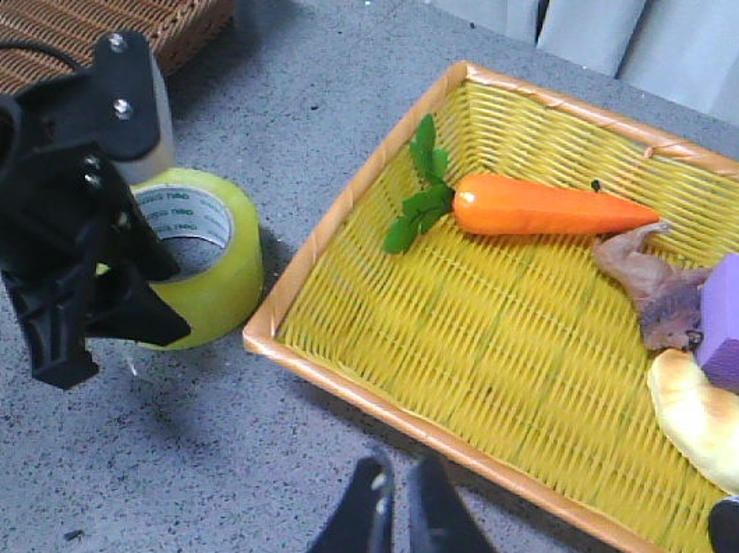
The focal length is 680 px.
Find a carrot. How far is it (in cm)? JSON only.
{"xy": [491, 202], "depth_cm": 45.4}
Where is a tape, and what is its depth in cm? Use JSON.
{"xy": [184, 202], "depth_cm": 44.8}
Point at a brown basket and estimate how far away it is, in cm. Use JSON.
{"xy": [179, 27], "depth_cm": 50.1}
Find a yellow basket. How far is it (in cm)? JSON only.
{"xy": [494, 348], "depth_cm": 43.4}
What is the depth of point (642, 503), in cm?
38.1
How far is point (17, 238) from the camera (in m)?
0.27
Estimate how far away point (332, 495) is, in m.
0.38
